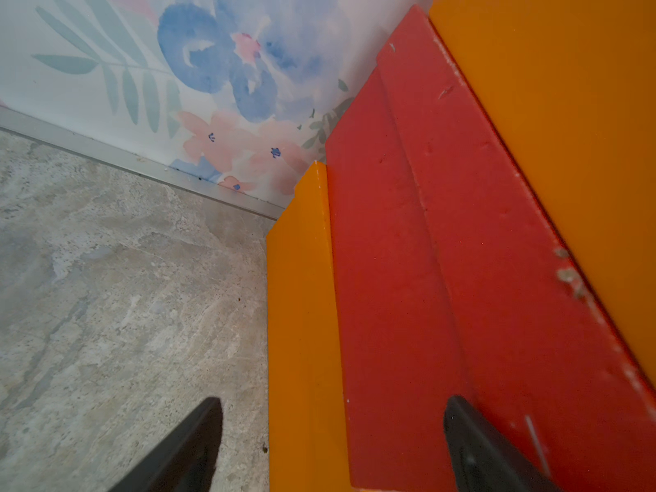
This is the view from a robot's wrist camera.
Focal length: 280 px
Between the spot at [235, 100] and the red box at [437, 256], the one that lies farther from the camera is the spot at [235, 100].
Of the two, the spot at [262, 74] and the spot at [629, 388], the one nearest the camera is the spot at [629, 388].
In this image, the depth of the spot at [258, 252] is roughly 0.30 metres.
For the spot at [307, 144] versus the spot at [329, 67], closer to the camera is the spot at [329, 67].
Along the camera's viewing axis, the spot at [602, 46] is 0.09 metres out.
Taking depth into account, the spot at [262, 74] and the red box at [437, 256] are 0.22 metres apart.
From the spot at [629, 388] to the spot at [258, 252] it is 0.28 metres.
